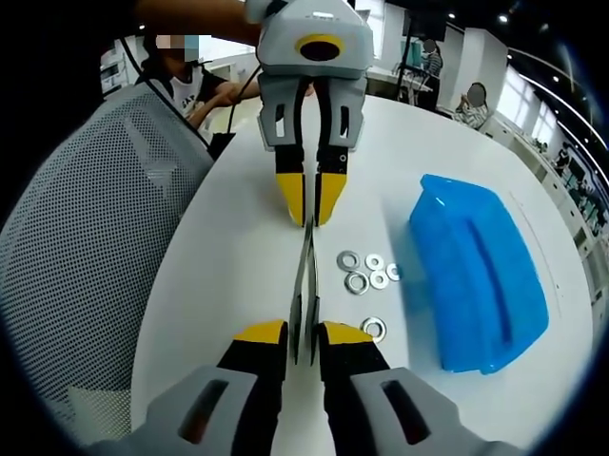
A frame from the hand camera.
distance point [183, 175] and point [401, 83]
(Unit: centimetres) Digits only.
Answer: 196.1
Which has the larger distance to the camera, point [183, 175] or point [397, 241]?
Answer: point [183, 175]
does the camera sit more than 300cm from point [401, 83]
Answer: No.
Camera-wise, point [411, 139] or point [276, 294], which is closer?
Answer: point [276, 294]
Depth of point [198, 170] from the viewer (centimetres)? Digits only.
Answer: 23.0
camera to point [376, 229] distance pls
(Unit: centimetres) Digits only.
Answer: 18.1
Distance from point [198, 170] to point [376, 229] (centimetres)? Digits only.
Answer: 22.8
